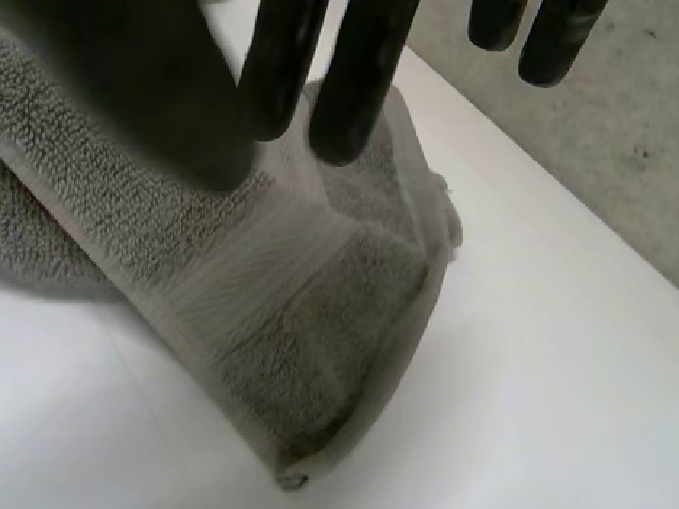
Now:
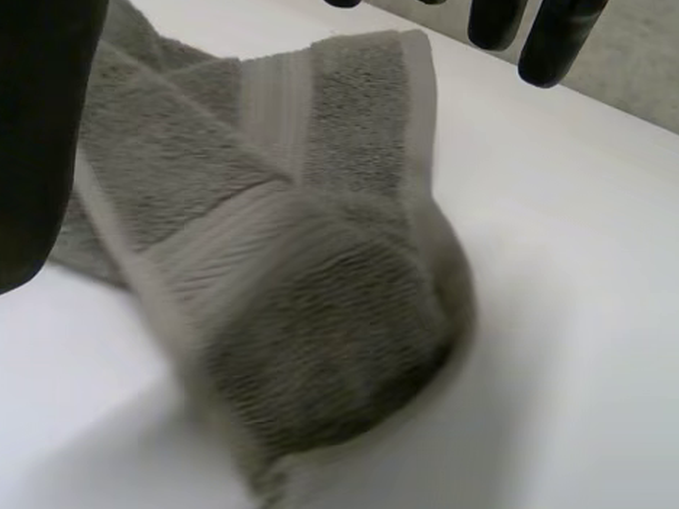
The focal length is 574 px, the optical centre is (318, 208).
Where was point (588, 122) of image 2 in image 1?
[629, 283]
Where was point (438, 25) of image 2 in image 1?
[515, 133]
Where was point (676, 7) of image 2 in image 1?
out of view
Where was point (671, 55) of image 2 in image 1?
out of view
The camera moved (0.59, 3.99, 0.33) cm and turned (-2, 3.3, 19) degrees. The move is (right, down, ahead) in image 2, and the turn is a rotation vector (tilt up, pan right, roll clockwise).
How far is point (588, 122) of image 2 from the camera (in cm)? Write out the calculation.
Match in image 1: (629, 283)
Lens distortion: small
With the camera's turn undone = (629, 283) rotated by (2, -3.3, -19) degrees = (592, 165)
Disparity in y = 165 - 122 = 43 px
Pixels from centre = 165 - 208 = -43 px
Depth = (focal length · move down - pixels from centre · move ahead) / disparity = (574 · 3.99 - (-43) · 0.33) / 43 = (2290.26 - (-14.19)) / 43 = 2304.45 / 43 = 53.6 cm
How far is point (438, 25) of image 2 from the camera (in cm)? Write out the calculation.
Match in image 1: (515, 133)
Lens distortion: small
With the camera's turn undone = (515, 133) rotated by (2, -3.3, -19) degrees = (443, 60)
Disparity in y = 60 - 25 = 35 px
Pixels from centre = 60 - 208 = -148 px
Depth = (focal length · move down - pixels from centre · move ahead) / disparity = (574 · 3.99 - (-148) · 0.33) / 35 = (2290.26 - (-48.84)) / 35 = 2339.1 / 35 = 66.8 cm
